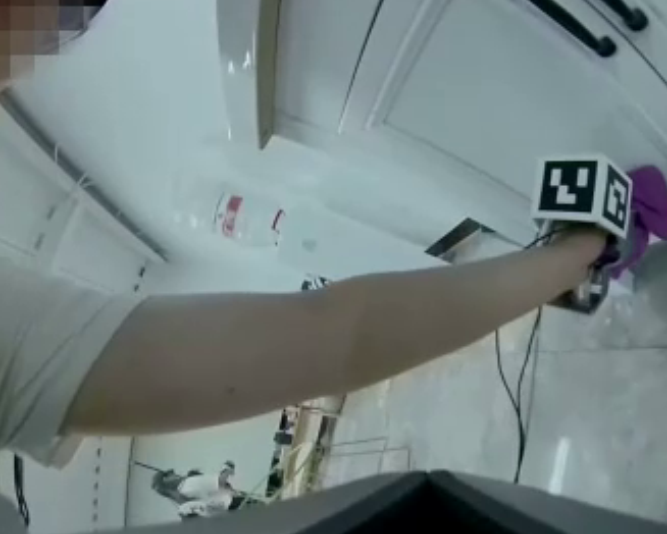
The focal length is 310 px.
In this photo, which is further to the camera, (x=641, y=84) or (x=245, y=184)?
(x=245, y=184)

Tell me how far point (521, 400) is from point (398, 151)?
2.358ft

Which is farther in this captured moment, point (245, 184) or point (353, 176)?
point (245, 184)

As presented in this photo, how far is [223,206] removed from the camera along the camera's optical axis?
1.444 meters

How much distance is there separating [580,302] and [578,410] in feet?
1.442

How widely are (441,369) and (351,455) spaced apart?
124.2cm

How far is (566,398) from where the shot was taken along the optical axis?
20.88 inches

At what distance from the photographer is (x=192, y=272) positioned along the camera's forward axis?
4110 mm

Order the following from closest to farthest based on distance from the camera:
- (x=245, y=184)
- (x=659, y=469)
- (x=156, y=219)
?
(x=659, y=469), (x=245, y=184), (x=156, y=219)

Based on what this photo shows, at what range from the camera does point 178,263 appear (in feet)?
13.606

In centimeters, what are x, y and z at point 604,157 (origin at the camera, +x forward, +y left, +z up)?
(19.7, -22.2, 10.7)

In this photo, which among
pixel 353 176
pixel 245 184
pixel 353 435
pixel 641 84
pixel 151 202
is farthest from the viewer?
pixel 151 202

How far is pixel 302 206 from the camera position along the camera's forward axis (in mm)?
1486

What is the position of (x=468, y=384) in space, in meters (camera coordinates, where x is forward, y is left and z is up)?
(0.975, -0.470, -0.419)

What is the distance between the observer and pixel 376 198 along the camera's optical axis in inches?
55.93

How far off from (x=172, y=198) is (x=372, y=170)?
1.326 m

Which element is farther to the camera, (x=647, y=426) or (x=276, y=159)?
(x=276, y=159)

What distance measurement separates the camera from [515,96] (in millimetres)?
266

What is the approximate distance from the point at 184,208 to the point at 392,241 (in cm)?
98.7

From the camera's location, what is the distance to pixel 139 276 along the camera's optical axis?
4.095m

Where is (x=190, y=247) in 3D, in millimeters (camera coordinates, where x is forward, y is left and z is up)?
(3405, 1539, 230)

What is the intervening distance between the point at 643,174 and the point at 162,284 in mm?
4683

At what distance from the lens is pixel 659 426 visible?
28.8 centimetres
